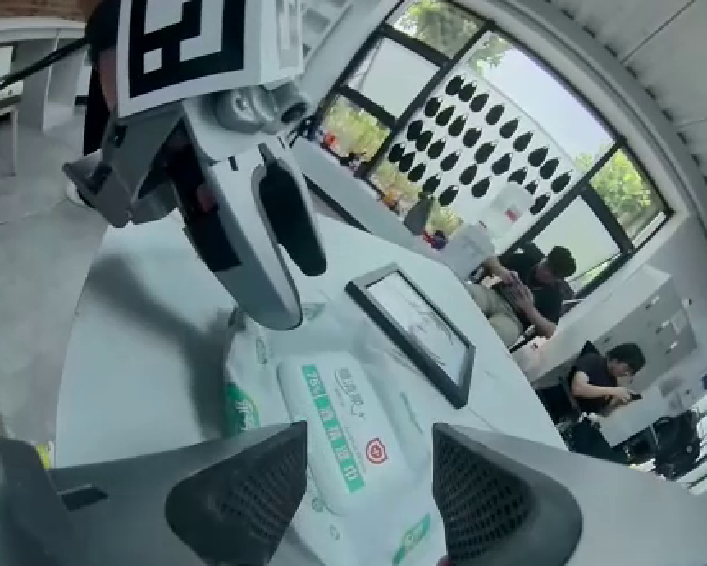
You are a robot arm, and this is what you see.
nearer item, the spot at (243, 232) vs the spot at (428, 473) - the spot at (243, 232)
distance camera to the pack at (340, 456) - 12.2cm
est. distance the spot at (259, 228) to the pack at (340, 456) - 13.0cm
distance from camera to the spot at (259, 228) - 11.5cm
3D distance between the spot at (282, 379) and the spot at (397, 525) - 11.2cm
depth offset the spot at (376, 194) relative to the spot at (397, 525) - 247.4cm
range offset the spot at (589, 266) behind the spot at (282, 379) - 184.2cm
